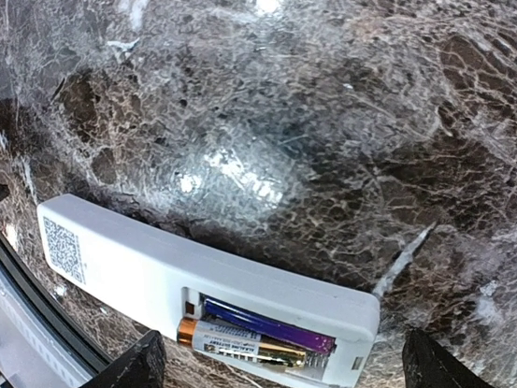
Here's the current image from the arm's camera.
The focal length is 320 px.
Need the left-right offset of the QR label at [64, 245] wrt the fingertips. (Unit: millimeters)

95 millimeters to the left

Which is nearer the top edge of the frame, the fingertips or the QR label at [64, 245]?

the QR label at [64, 245]

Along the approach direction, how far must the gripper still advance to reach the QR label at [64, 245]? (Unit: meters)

approximately 0.030 meters

